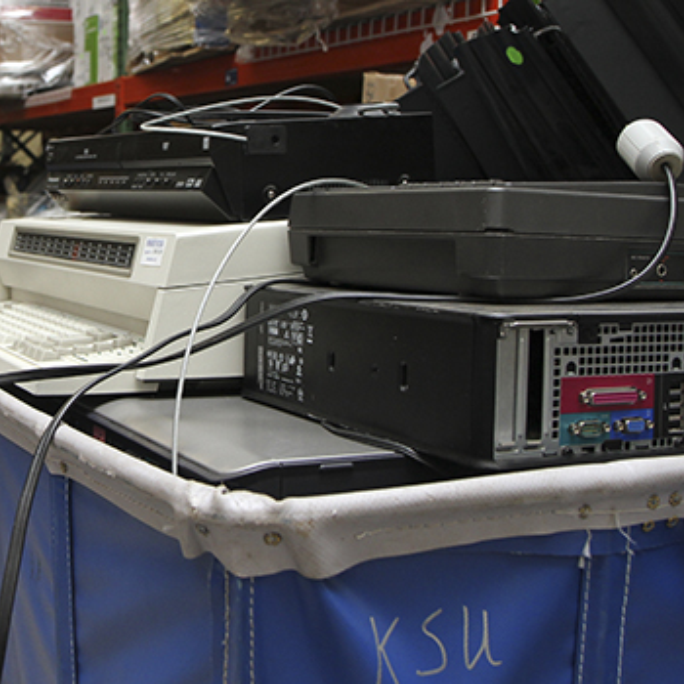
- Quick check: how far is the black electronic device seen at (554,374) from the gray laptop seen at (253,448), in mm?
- about 236 mm
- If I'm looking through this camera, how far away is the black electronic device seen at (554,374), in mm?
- about 945 mm
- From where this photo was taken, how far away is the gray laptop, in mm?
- about 992 mm
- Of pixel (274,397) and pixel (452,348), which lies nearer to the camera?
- pixel (452,348)
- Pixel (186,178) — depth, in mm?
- about 1301 mm
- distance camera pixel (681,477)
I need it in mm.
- about 941 mm
